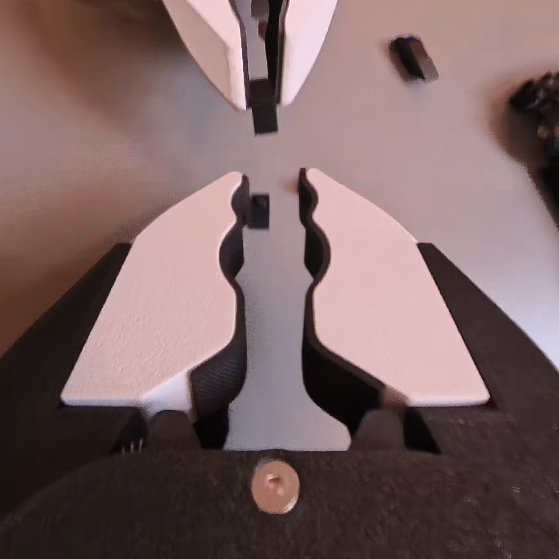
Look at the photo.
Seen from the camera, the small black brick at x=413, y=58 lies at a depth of 19.0 centimetres.
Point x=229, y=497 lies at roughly 5.5 centimetres from the camera.
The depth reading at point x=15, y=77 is 18.6 centimetres.
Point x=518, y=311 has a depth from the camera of 19.1 centimetres.
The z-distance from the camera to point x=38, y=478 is 6.0 centimetres.
